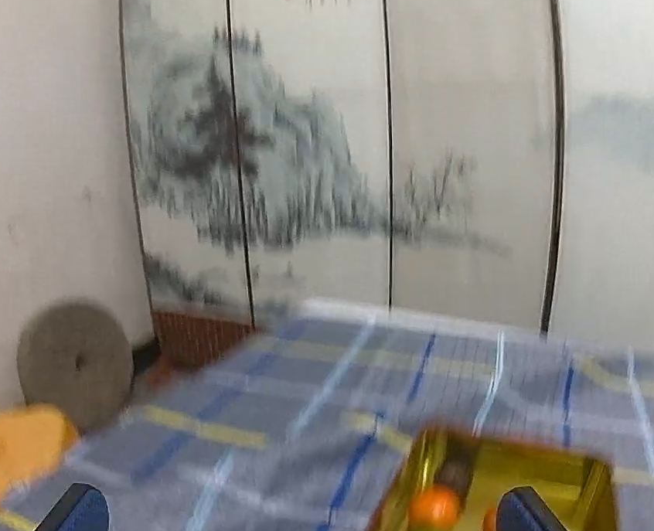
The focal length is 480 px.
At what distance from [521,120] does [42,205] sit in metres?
1.467

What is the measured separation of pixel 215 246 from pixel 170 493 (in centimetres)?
131.7

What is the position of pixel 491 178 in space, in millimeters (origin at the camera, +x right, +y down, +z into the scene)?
(378, -210, 1046)

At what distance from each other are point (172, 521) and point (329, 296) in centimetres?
114.9

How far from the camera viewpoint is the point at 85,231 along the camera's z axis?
159.7cm

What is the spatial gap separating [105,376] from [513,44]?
162.0cm

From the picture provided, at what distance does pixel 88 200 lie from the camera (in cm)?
160.1

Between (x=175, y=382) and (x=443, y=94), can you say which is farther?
(x=175, y=382)

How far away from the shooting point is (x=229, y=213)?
1538 millimetres

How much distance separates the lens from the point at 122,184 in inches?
67.87

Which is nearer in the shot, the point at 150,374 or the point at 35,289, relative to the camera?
the point at 35,289

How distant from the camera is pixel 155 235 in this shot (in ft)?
5.616

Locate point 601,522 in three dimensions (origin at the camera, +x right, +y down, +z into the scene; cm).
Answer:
(22.6, 19.2, 29.1)

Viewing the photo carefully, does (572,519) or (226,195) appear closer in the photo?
(572,519)

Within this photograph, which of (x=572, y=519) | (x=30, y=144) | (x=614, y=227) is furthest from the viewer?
(x=30, y=144)

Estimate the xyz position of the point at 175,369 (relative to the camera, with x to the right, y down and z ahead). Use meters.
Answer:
(-0.626, 0.421, 1.859)

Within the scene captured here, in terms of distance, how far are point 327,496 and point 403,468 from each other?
0.080 m

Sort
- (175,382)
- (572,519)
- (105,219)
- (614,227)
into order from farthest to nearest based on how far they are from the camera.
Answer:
(175,382) → (105,219) → (614,227) → (572,519)

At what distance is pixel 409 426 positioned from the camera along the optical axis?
0.426m

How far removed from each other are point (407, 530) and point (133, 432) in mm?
306

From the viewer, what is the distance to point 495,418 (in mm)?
462

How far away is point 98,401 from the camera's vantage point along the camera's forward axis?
58.59 inches

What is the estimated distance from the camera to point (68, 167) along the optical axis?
1.499 m
